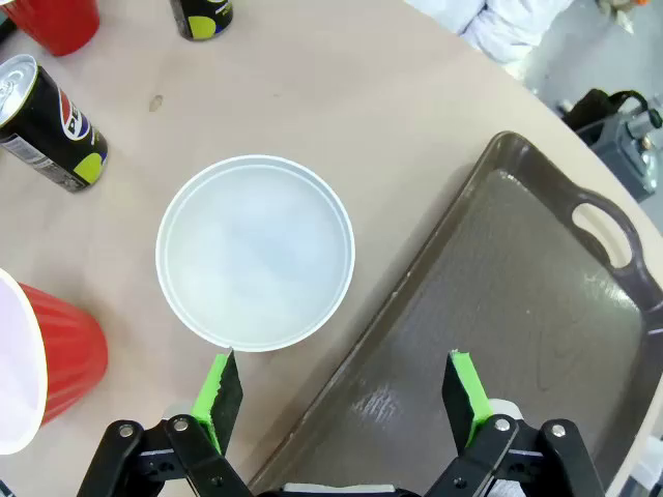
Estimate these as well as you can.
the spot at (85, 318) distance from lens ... 0.211 metres.
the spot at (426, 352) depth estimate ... 0.253 metres.
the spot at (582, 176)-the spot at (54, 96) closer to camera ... The spot at (54, 96).
